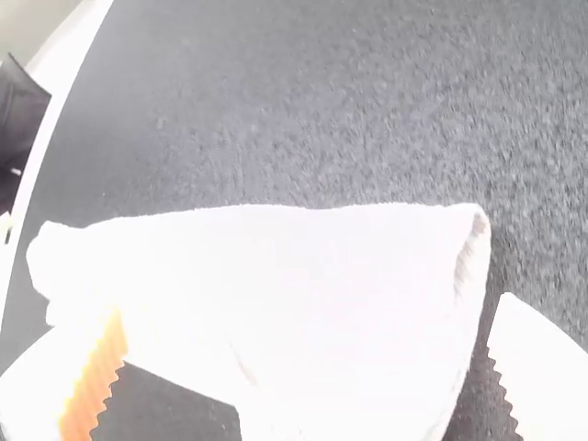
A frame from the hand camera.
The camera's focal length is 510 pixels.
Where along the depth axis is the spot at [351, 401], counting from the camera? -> Close to 199 mm.
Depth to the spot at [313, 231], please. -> The depth is 242 mm.
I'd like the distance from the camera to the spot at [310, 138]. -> 281 mm from the camera.
